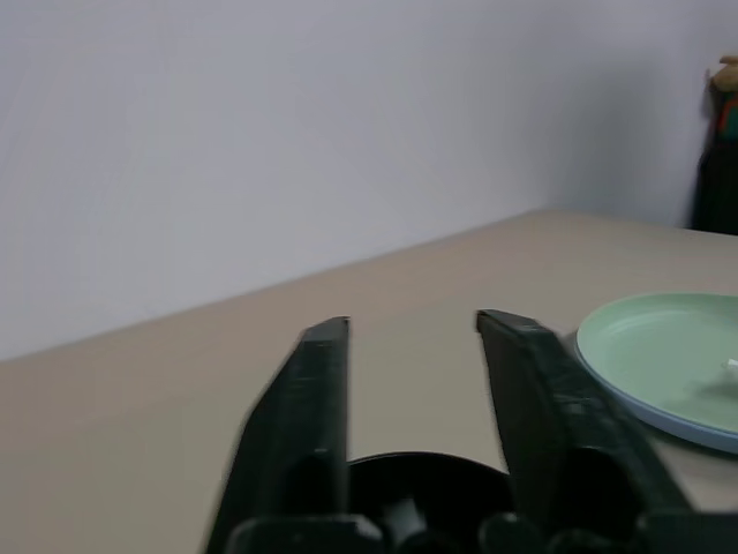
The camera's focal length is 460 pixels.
Depth reading at point (x=627, y=419)?
(A) 12.5 cm
(B) 22.6 cm
(C) 6.9 cm
-> (C)
Who is nearer to the camera, point (x=722, y=362) or point (x=644, y=510)?
(A) point (x=722, y=362)
(B) point (x=644, y=510)
-> (B)
Could you check which is nearer to the camera, point (x=551, y=342) or point (x=386, y=248)?
(A) point (x=551, y=342)
(B) point (x=386, y=248)
-> (A)
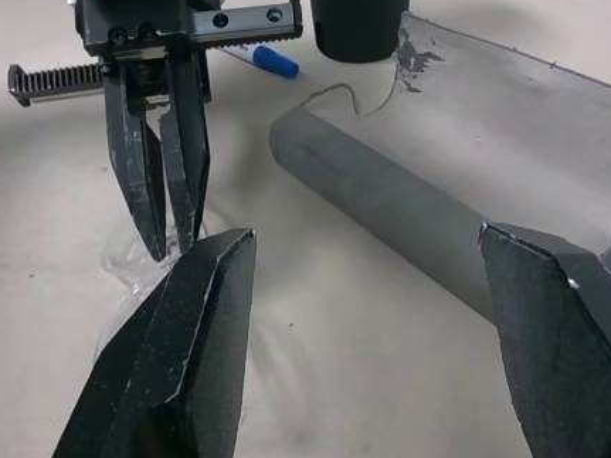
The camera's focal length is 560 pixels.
Depth reading at point (x=404, y=53)?
(A) 28.1 cm
(B) 48.3 cm
-> (A)
Who is nearer to the camera, point (x=162, y=51) or point (x=194, y=295)?
(A) point (x=162, y=51)
(B) point (x=194, y=295)
-> (B)
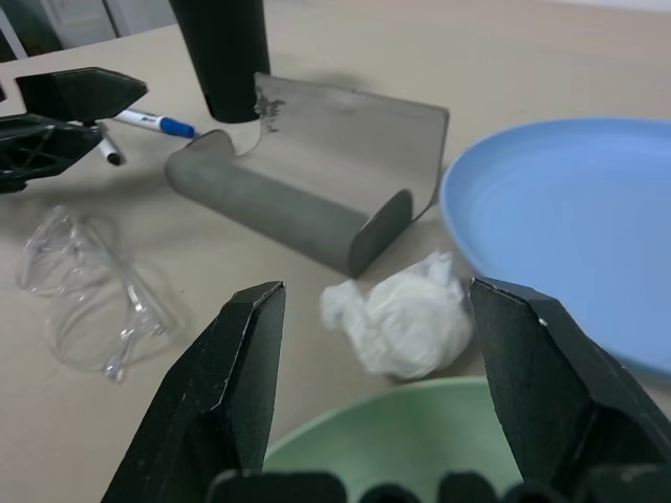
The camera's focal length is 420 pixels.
Depth reading at point (x=376, y=181)?
(A) 25.8 cm
(B) 92.5 cm
(C) 48.9 cm
-> (A)
Who is nearer to the camera, point (x=148, y=192) or point (x=544, y=366)?
(A) point (x=544, y=366)
(B) point (x=148, y=192)
-> (A)
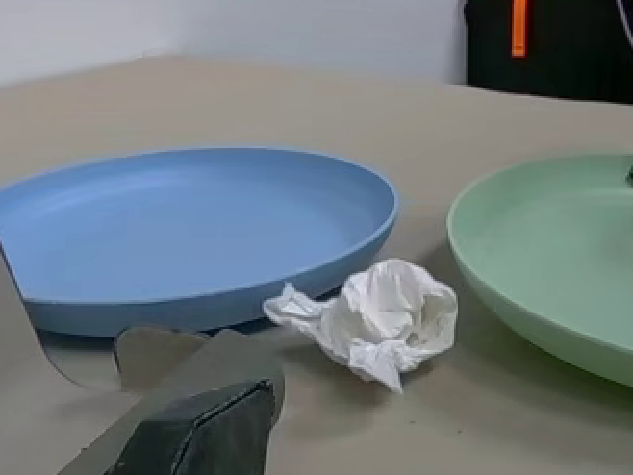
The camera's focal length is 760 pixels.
Depth reading at point (x=4, y=200)?
(A) 59.2 cm
(B) 94.1 cm
(C) 149.5 cm
(D) 37.3 cm
-> (D)
Who is nearer to the camera, point (x=589, y=197) or point (x=243, y=362)?
(A) point (x=589, y=197)
(B) point (x=243, y=362)
-> (B)
